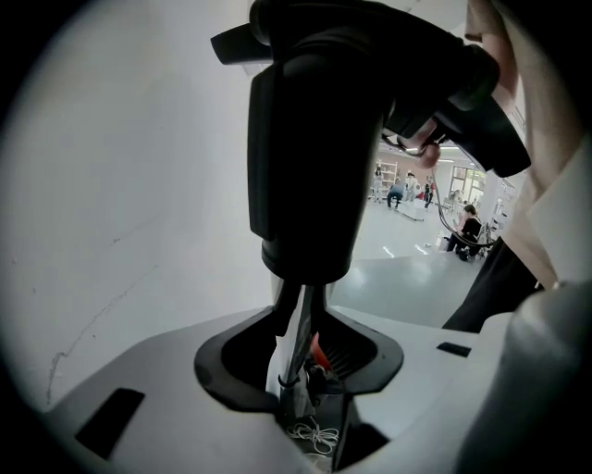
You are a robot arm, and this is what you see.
Operator: Please tell me the depth of the spot at column 351, row 285 as seen from the camera.
Robot: Approximately 1.23 m.
Operator: Looking at this photo, what's the depth of the spot at column 388, row 173?
Robot: I'd estimate 4.77 m.
Operator: Distance, the spot at column 362, row 290 to the spot at column 351, row 285?
Robot: The distance is about 0.11 m.
